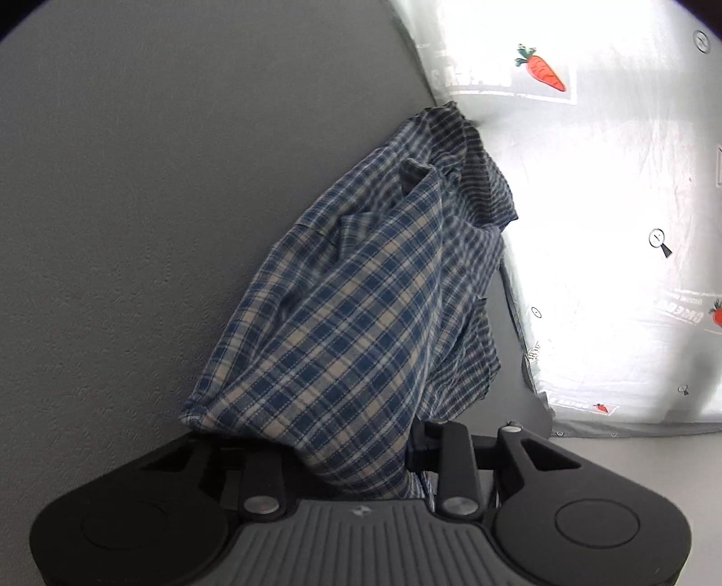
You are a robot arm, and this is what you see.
If I'm looking through this camera, how far away is the spot at (465, 502)? (Unit: meters)

0.061

Work out how far the bare grey tabletop at (135, 203) is from the spot at (306, 226). (Unit: meters)

0.092

How far away does the grey table at (135, 180) sit from the point where this was shot? (Unit: meters)

0.113

